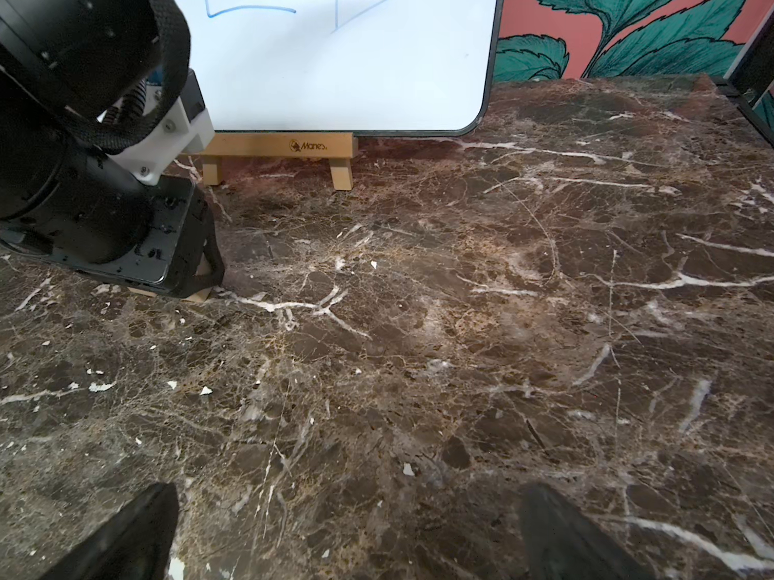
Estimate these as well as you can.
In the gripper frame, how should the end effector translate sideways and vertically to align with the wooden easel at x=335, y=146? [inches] left 0.5 inches / up 2.5 inches
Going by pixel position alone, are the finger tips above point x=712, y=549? yes
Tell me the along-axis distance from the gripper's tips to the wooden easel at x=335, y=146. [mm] about 284 millimetres
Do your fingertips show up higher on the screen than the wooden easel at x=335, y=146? no
